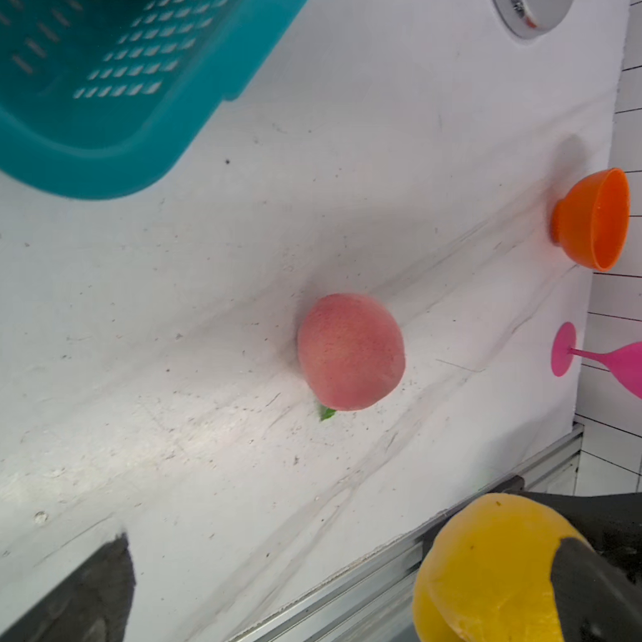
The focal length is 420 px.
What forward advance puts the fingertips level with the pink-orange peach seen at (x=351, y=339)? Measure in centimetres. 16.8 centimetres
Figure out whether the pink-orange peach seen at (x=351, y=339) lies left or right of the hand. right
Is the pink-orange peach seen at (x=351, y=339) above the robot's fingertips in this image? yes
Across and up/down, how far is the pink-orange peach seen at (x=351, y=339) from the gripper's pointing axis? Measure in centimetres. 1.2 centimetres to the right / 4.2 centimetres down
